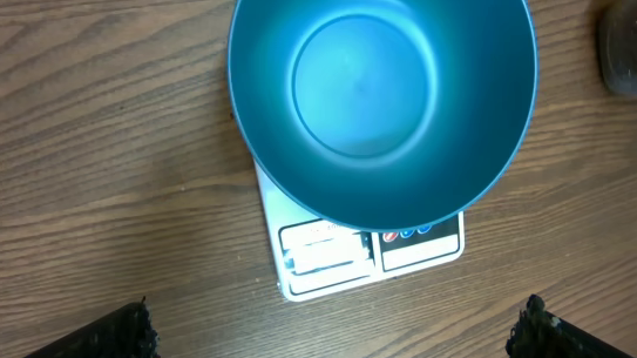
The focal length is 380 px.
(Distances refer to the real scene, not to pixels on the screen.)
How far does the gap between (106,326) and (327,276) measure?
0.711 feet

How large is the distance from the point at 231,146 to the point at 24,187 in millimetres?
137

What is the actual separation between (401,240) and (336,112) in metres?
0.112

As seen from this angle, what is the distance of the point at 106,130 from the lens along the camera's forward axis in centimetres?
26.8

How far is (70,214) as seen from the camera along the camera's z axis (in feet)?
0.880

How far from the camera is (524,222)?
1.084ft

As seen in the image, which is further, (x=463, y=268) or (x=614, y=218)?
(x=614, y=218)

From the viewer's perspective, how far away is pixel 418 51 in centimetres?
26.3

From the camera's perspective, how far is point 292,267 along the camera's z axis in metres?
0.280

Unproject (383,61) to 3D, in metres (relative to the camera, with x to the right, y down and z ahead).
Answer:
(0.045, -0.080, 0.262)

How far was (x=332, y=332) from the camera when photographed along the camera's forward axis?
0.307 m

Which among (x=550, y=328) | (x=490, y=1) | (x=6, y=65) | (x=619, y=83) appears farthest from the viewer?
(x=619, y=83)

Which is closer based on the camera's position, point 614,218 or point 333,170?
point 333,170

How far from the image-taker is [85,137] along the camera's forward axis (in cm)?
26.6

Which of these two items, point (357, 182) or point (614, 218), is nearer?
point (357, 182)

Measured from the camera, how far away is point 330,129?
10.17 inches

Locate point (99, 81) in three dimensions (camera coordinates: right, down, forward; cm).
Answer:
(-14.7, -6.5, 26.5)

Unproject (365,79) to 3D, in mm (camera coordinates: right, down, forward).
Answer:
(32, -68, 261)

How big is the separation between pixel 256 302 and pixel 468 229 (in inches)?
7.36

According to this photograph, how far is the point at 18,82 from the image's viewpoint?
0.846ft

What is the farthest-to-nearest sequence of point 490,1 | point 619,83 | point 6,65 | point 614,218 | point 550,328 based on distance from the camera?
point 614,218, point 619,83, point 6,65, point 490,1, point 550,328

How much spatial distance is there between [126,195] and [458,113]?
9.27 inches

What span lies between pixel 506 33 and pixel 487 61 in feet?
0.067
